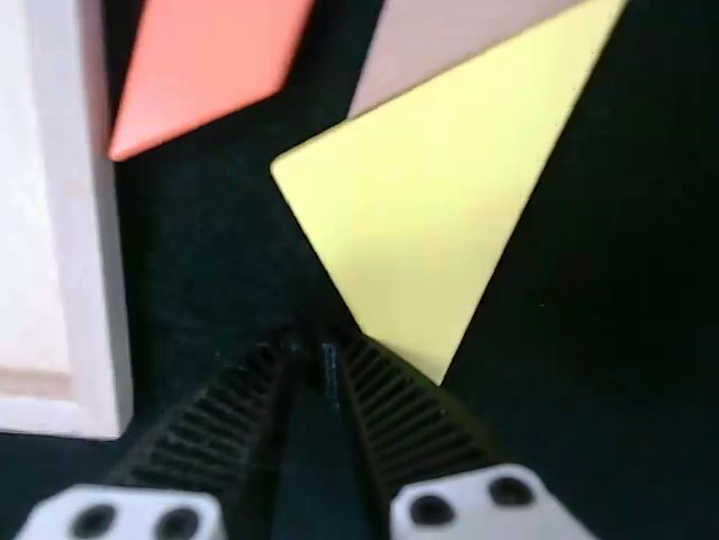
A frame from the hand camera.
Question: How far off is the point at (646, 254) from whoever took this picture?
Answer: 11.6cm

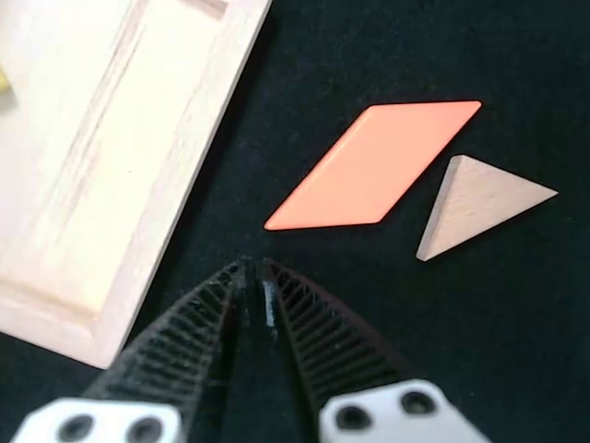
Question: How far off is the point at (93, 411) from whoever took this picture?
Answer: 7.7cm

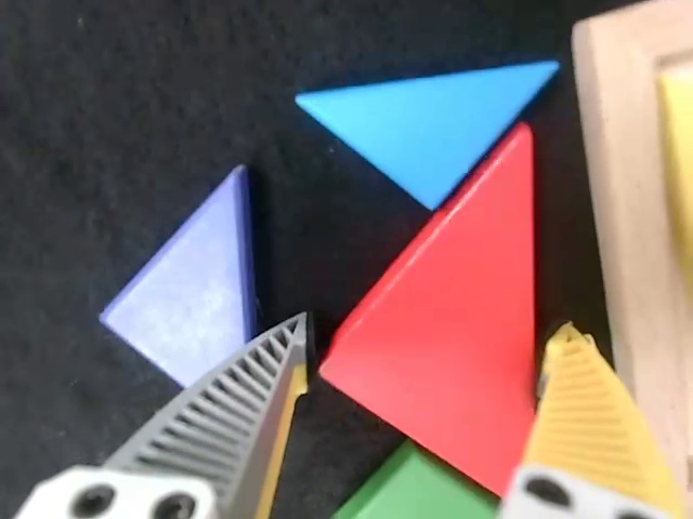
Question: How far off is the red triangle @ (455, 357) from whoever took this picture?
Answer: 10.8cm

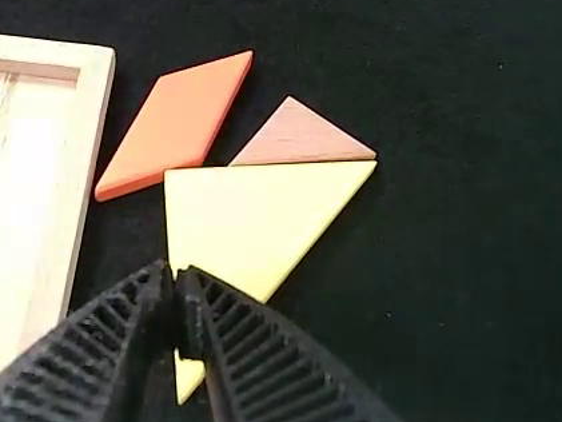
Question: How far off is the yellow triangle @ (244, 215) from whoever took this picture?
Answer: 18.8cm

